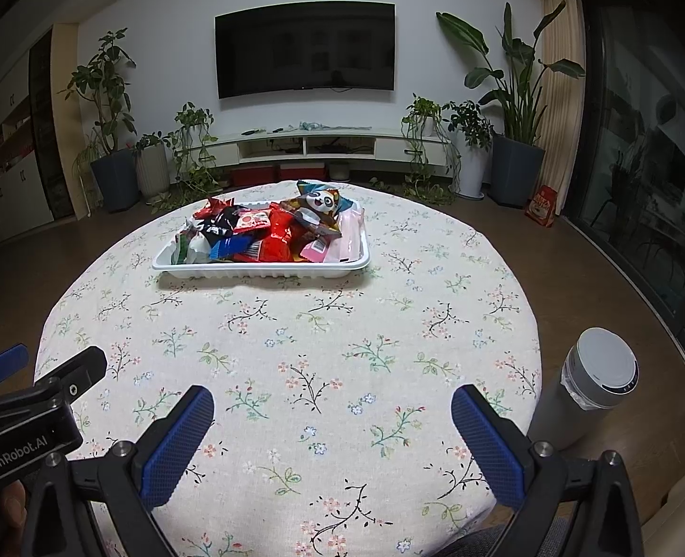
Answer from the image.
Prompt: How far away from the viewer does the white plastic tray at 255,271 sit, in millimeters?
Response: 323 mm

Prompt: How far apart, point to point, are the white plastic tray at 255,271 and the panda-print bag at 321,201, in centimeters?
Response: 11.3 cm

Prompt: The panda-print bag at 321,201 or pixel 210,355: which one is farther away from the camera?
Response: The panda-print bag at 321,201

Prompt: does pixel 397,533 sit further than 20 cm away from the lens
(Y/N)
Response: N

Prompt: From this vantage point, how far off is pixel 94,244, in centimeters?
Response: 158.4 cm

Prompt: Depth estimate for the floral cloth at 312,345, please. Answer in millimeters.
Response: 253 mm

